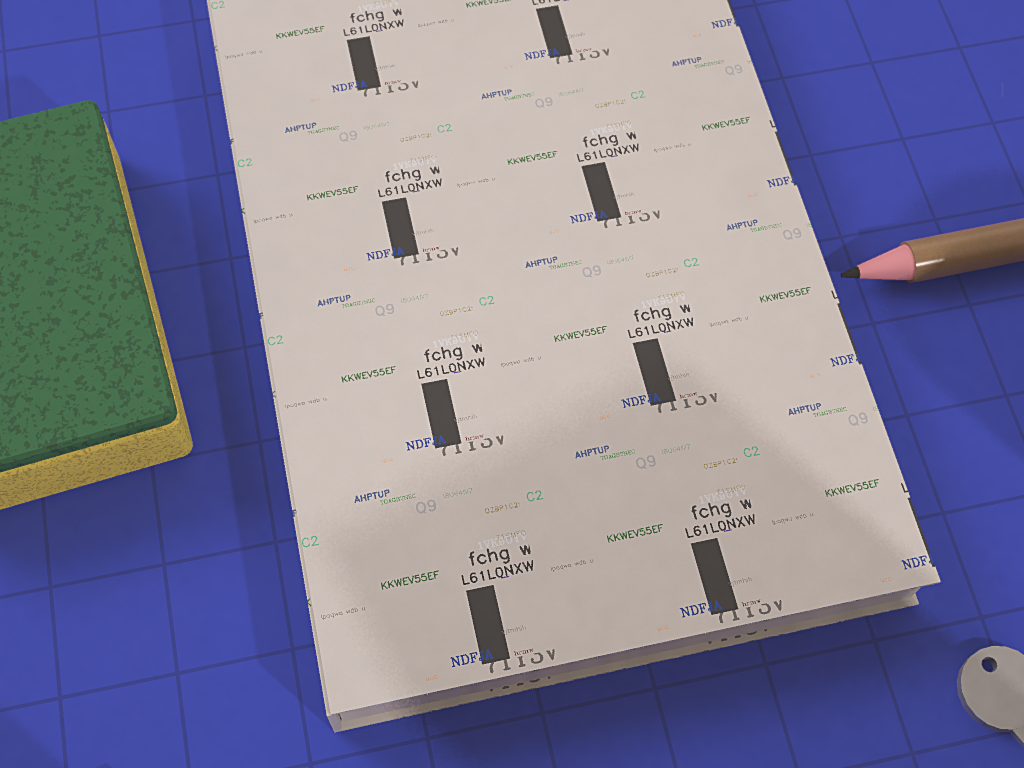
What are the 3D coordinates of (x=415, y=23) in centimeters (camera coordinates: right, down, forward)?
(-2.9, -10.7, 42.0)

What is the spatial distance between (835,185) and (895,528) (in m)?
0.117

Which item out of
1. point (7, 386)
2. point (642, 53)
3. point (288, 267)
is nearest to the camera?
point (7, 386)

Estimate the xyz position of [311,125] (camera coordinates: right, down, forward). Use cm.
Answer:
(-5.7, -7.4, 40.3)

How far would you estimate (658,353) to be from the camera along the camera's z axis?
1.230 ft

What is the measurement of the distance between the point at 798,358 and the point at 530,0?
5.45 inches

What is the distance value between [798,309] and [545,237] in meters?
0.071

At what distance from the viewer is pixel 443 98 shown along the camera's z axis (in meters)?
0.408

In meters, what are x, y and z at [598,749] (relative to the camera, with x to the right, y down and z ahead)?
(0.021, 0.091, 0.351)

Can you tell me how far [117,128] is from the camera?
0.426 m

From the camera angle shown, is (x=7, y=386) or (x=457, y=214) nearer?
(x=7, y=386)

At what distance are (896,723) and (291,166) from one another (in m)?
0.220

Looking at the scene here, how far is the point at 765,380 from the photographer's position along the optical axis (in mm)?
372

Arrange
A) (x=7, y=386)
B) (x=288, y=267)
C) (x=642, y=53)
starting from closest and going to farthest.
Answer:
(x=7, y=386) → (x=288, y=267) → (x=642, y=53)

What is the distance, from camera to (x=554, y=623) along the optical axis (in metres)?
0.343

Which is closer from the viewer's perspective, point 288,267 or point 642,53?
point 288,267

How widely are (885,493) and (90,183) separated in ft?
0.743

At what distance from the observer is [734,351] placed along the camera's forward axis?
37.5 centimetres

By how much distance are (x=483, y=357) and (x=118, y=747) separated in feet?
0.440

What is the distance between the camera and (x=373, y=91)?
0.409 metres

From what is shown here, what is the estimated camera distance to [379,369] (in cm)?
37.1

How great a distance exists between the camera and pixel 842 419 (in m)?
0.368
